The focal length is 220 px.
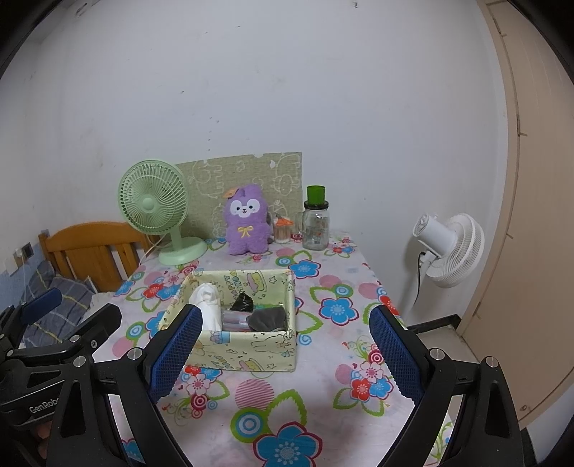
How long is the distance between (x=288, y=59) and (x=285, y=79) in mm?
79

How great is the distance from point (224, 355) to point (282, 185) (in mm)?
562

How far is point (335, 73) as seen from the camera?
0.539 m

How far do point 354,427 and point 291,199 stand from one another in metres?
0.658

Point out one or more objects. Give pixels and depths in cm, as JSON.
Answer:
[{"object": "green desk fan", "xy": [158, 212], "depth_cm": 50.0}, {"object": "pale yellow cartoon-print fabric box", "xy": [251, 354], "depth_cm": 27.6}, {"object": "purple plush bunny", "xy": [248, 221], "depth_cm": 63.3}, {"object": "white cloth", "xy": [210, 305], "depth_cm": 29.8}, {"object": "white floor fan", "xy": [448, 248], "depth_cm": 60.5}, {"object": "small cup", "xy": [282, 230], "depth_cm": 68.5}]

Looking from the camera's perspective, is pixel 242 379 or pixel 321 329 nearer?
pixel 242 379

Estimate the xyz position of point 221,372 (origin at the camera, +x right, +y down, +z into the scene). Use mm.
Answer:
(-100, 200, 301)

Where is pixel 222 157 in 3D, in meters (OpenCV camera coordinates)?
(-0.203, -0.286, 0.657)

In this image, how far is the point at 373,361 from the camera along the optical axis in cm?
30.0

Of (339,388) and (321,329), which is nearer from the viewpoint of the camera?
(339,388)

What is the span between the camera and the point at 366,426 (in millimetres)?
204

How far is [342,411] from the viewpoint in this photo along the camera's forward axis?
0.232m

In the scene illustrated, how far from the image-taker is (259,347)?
26.8cm

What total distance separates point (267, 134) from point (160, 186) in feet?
1.186

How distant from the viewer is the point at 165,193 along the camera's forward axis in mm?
487

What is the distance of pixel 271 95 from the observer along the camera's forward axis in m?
0.574

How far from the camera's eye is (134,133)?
0.580 meters

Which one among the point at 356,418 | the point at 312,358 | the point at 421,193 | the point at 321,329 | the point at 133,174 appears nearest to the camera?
the point at 356,418
